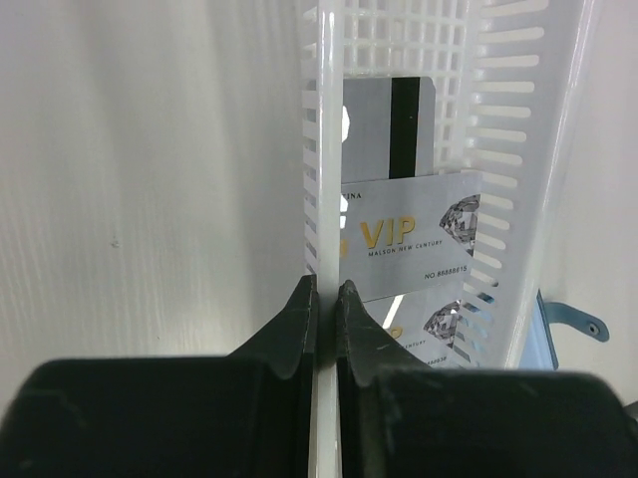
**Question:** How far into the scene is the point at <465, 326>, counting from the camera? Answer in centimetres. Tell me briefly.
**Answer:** The point at <465, 326> sits 19.8 centimetres from the camera.

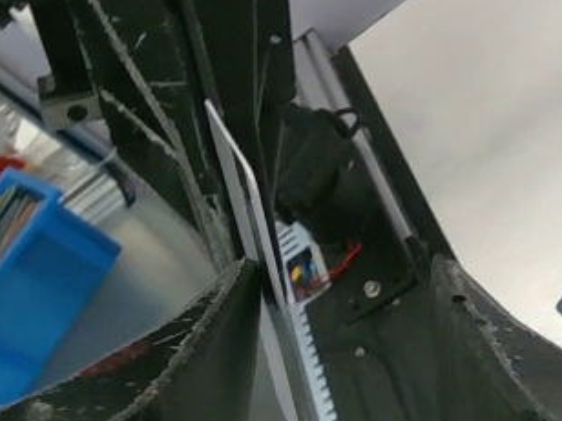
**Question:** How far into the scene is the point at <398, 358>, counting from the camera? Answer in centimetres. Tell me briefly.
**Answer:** The point at <398, 358> sits 53.8 centimetres from the camera.

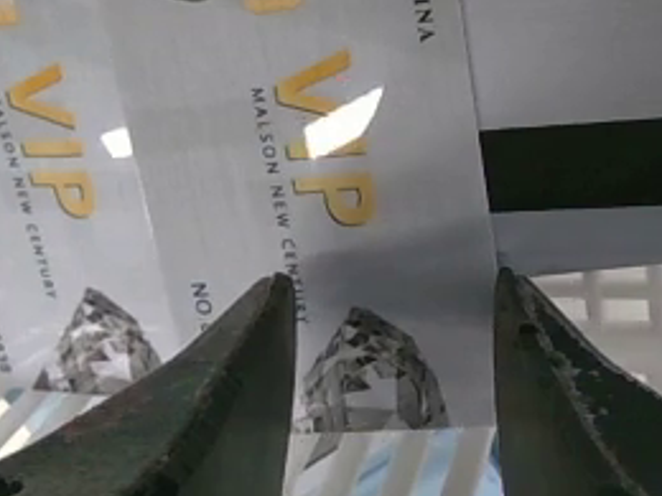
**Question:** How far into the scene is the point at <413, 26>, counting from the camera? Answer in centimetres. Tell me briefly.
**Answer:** The point at <413, 26> sits 13.3 centimetres from the camera.

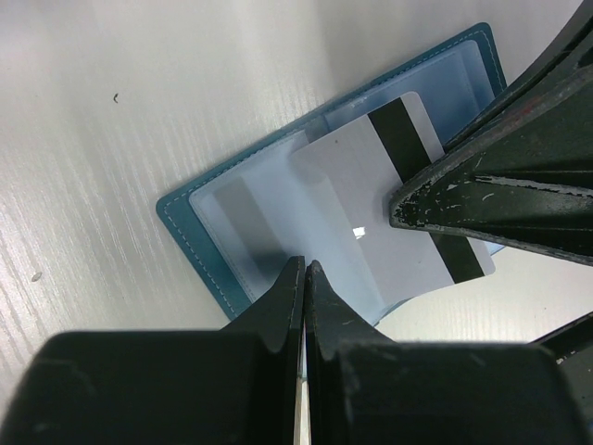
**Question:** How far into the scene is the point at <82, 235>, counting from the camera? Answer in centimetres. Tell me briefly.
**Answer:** The point at <82, 235> sits 12.8 centimetres from the camera.

